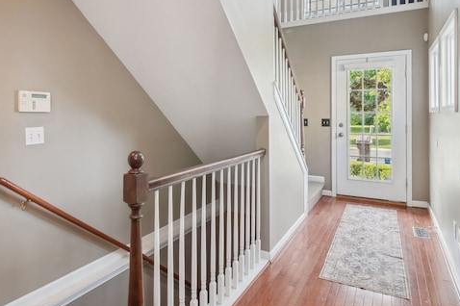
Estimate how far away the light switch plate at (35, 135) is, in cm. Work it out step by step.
Edge pixels: (24, 136), (44, 136)
Actual span: about 12.9 cm
Apparent span = 44 - 24 = 20 px
Focal length: about 300 px
Depth = focal length * actual span / apparent span = 300 * 12.9 / 20 = 193.5 cm
